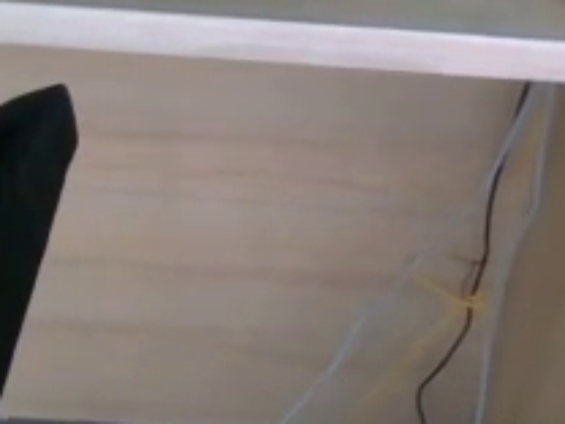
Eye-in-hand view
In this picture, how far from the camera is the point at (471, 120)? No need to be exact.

about 35 inches

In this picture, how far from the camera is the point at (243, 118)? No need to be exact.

about 36 inches

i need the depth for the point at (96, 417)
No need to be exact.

about 49 inches

